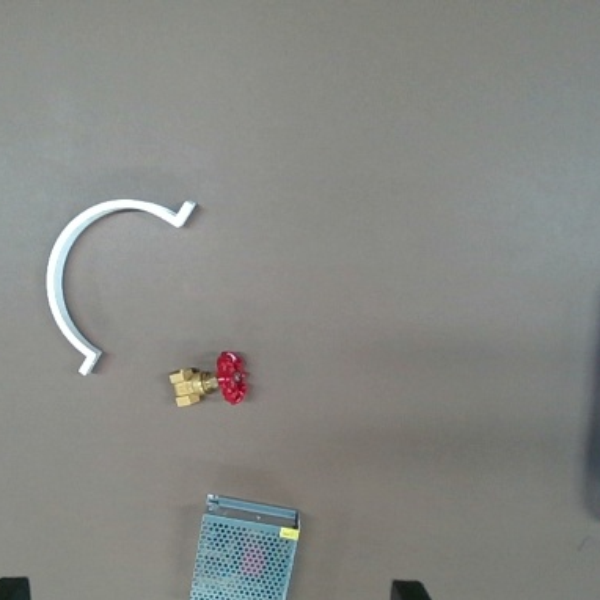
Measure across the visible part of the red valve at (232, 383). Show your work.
Real size ≈ 5.0 cm
Endpoints: (232, 352), (232, 404)
Size in the image = 404 − 352 = 52 px
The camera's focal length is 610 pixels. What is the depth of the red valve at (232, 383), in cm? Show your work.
Distance from the camera = focal length × real size ÷ size in the image = 610 × 5.0 ÷ 52 = 58.7 cm
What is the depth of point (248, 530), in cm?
61.6
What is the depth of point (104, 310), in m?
0.616
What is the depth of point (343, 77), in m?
0.566
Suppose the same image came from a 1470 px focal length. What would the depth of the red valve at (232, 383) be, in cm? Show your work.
Distance from the camera = focal length × real size ÷ size in the image = 1470 × 5.0 ÷ 52 = 141.3 cm
